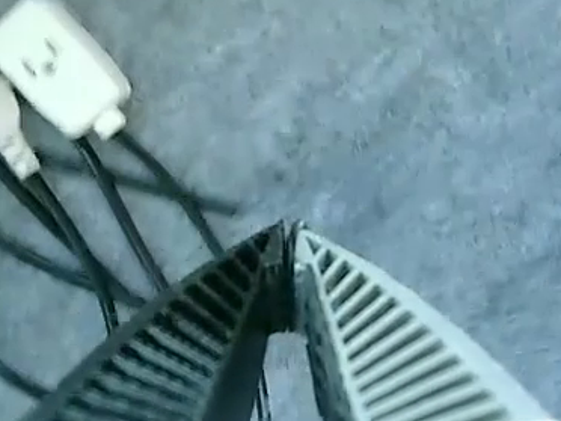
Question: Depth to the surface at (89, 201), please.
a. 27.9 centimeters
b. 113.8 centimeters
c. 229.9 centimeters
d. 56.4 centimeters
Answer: a

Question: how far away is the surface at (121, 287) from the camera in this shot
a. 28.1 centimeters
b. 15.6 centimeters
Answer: a

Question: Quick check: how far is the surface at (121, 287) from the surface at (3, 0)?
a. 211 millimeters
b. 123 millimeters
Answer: b

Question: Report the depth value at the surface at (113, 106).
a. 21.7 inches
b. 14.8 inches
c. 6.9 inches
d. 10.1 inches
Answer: d

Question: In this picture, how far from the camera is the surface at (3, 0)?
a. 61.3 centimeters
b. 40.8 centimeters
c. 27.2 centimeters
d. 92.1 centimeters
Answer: c

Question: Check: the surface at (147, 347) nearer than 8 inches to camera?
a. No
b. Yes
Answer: b

